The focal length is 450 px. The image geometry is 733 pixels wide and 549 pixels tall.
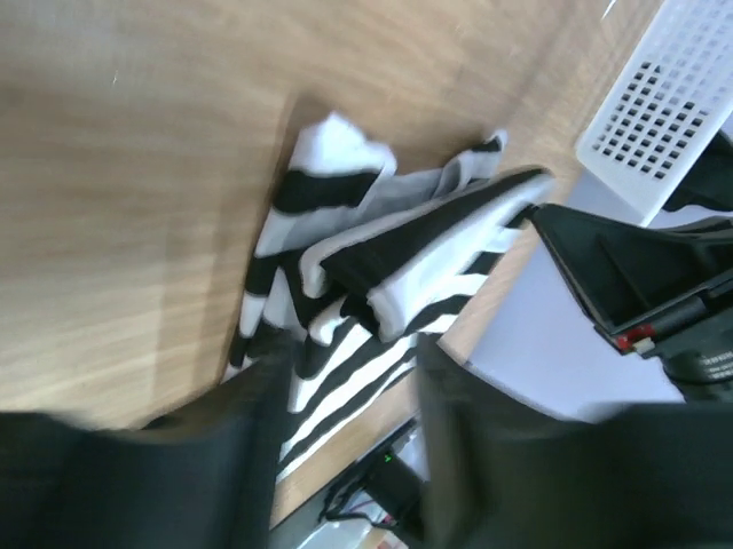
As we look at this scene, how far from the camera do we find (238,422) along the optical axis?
69 millimetres

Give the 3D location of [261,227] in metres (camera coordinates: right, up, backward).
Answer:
(-0.040, 0.019, -0.171)

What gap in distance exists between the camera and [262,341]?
18.8 centimetres

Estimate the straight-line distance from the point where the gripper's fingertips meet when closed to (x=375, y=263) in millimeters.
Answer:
27

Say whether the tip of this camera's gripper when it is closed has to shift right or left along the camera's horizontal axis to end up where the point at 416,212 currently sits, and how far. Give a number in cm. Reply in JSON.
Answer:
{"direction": "right", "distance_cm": 2.5}

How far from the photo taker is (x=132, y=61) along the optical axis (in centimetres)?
10.3

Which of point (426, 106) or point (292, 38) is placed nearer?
point (292, 38)

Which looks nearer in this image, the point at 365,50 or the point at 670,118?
the point at 365,50

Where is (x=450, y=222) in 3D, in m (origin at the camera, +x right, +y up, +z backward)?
(0.036, 0.024, -0.196)

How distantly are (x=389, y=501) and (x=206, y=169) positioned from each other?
0.529 metres

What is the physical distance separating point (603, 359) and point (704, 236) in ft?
1.673

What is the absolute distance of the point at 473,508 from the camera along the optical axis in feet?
0.209

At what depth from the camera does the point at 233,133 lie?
0.136 m

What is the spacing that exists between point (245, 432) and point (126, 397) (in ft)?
0.401

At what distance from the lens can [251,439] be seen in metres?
0.072

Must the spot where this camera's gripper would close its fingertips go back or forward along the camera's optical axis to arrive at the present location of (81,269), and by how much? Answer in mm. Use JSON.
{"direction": "back", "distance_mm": 27}

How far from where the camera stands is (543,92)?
0.327 m

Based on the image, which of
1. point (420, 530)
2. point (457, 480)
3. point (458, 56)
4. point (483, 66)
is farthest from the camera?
point (420, 530)

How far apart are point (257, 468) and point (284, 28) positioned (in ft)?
0.385

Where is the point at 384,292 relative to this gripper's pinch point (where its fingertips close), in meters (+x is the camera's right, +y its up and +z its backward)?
(0.009, 0.013, -0.005)

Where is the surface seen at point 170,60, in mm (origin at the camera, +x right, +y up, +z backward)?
(-48, 53, -109)

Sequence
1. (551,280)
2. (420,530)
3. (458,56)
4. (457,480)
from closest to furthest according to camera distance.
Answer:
(457,480)
(458,56)
(420,530)
(551,280)

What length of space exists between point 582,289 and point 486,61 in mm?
137

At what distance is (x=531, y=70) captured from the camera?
11.29 inches

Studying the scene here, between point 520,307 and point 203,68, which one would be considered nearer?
point 203,68

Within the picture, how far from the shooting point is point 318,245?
168mm
